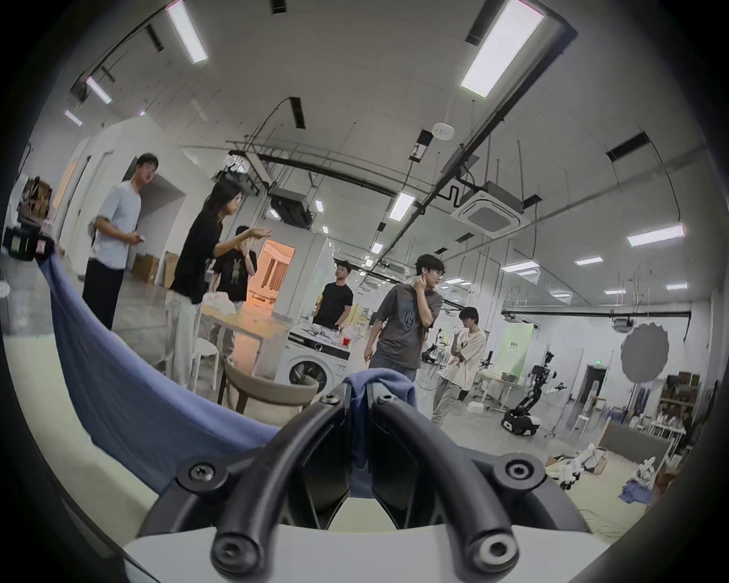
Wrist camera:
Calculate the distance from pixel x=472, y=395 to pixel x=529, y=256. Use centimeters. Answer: 588.9 centimeters.
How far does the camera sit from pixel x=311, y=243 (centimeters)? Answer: 679.7 centimeters.
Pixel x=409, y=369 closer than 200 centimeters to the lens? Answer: Yes.
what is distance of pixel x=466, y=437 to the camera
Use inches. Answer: 92.7 inches.
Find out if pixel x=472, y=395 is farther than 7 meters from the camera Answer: No.
